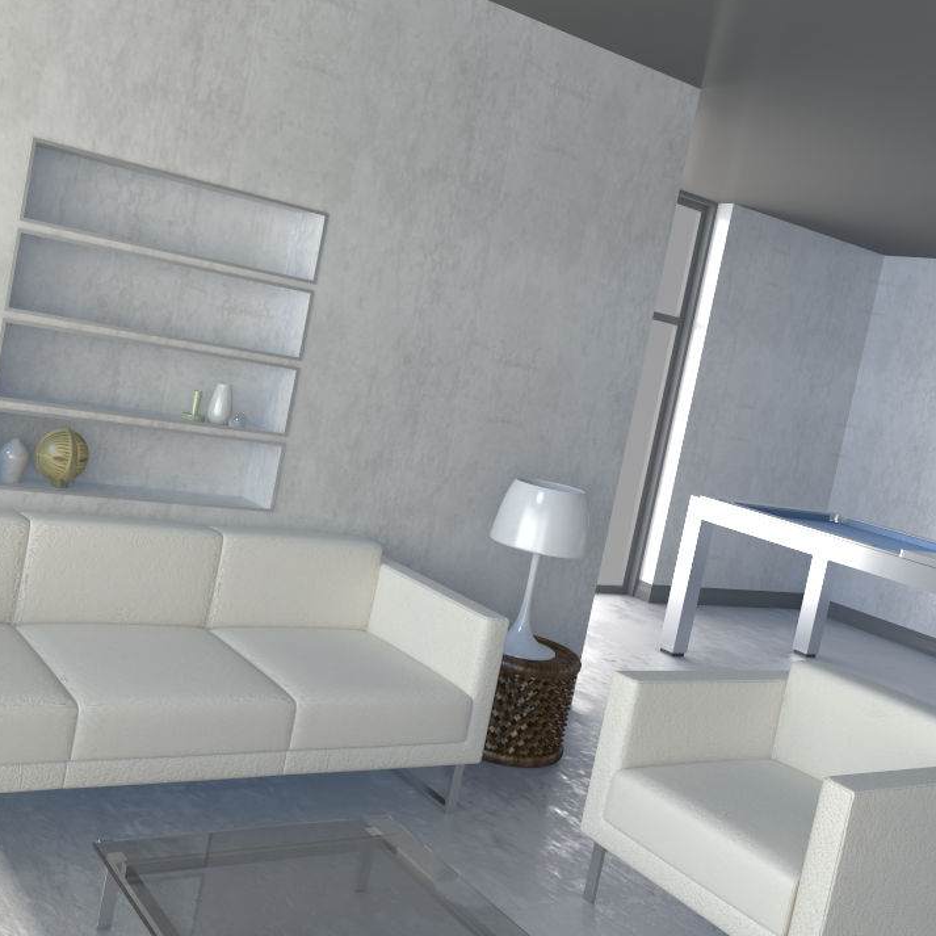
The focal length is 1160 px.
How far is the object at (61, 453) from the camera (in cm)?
349.7
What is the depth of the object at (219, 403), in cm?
376.7
